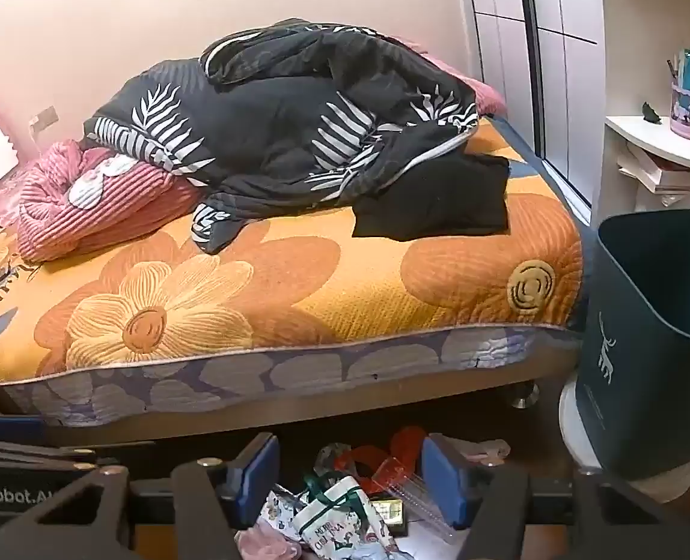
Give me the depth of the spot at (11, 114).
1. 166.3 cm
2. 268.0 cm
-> 1. 166.3 cm
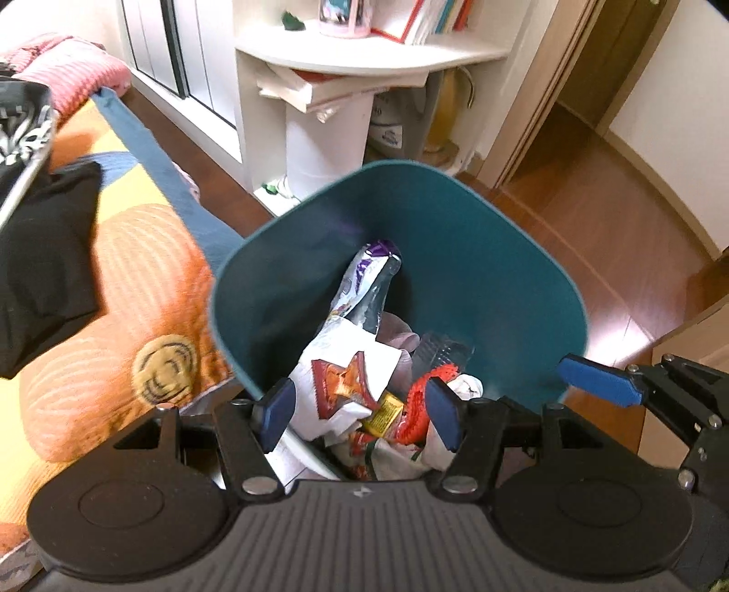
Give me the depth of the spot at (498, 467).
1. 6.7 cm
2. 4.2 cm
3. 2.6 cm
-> 1. 6.7 cm
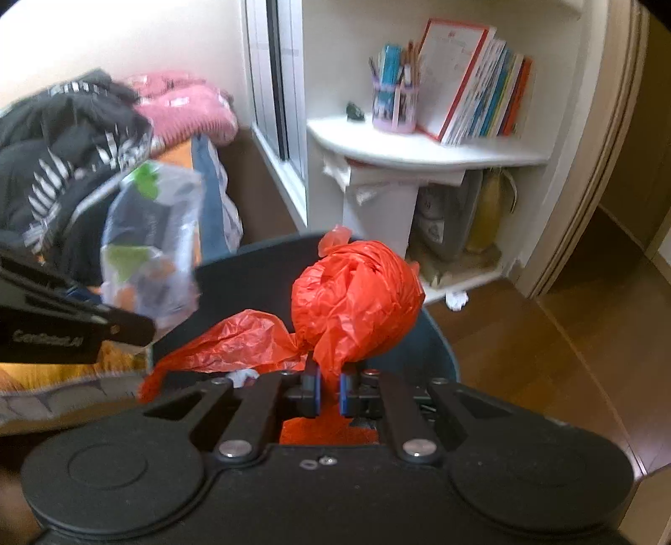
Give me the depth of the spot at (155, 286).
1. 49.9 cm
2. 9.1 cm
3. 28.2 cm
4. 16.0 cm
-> 4. 16.0 cm
